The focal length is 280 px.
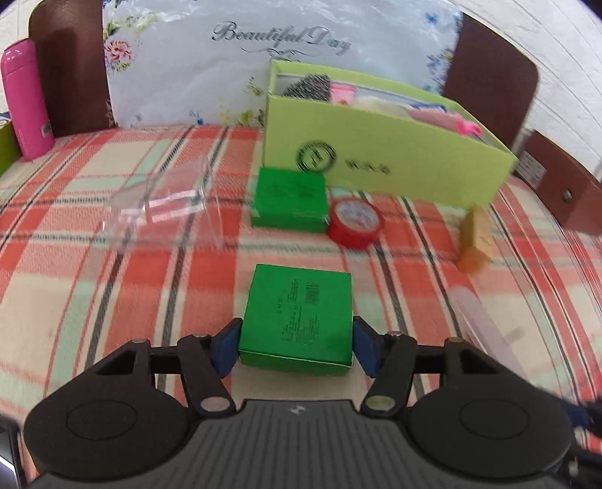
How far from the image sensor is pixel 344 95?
1.018 feet

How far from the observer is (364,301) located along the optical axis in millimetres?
188

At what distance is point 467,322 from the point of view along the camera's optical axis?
0.616 feet

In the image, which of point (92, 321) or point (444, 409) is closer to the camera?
point (444, 409)

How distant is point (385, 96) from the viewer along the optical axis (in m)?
0.326

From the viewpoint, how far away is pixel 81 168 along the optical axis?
243 millimetres

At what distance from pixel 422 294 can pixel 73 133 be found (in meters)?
0.520

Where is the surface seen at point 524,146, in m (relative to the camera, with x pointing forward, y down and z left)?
(0.399, -0.222, -0.466)

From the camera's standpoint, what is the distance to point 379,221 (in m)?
0.218

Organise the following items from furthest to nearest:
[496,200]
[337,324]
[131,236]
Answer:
[496,200] > [131,236] > [337,324]

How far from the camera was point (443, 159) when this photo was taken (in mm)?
236

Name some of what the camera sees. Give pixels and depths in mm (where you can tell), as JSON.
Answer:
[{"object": "light green open box", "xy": [376, 158], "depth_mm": 239}, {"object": "red tape roll", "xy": [356, 218], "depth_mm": 217}, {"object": "pink bottle", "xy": [25, 101]}]

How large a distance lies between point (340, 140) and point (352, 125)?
0.017 m

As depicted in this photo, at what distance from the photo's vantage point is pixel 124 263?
177 millimetres

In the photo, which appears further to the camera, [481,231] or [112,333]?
[481,231]

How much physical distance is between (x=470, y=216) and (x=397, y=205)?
7.9cm

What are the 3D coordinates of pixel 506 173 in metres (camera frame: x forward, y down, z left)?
(0.244, -0.093, -0.240)

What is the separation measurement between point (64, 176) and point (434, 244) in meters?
0.403
